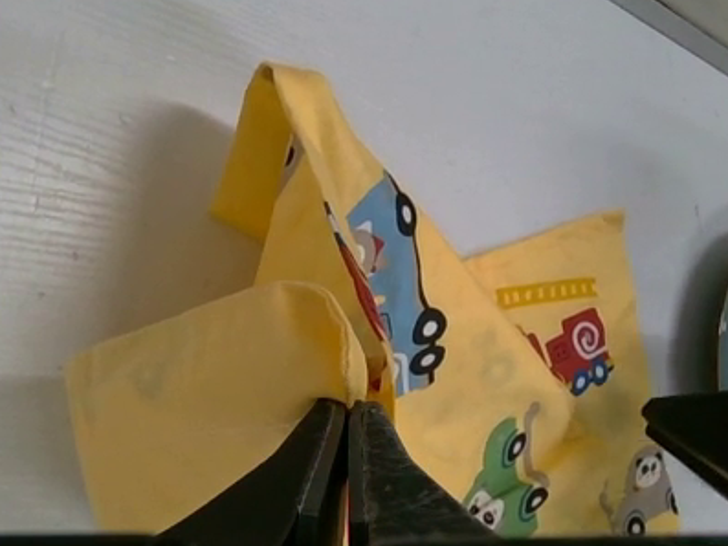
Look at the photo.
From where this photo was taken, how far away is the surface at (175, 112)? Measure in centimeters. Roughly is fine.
31 cm.
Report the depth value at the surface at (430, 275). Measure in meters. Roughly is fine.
0.34 m.
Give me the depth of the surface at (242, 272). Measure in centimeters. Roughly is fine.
32 cm.
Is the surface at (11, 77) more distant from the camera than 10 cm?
Yep.
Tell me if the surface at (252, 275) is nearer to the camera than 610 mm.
Yep.
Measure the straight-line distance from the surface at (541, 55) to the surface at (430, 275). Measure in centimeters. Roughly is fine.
19 cm.
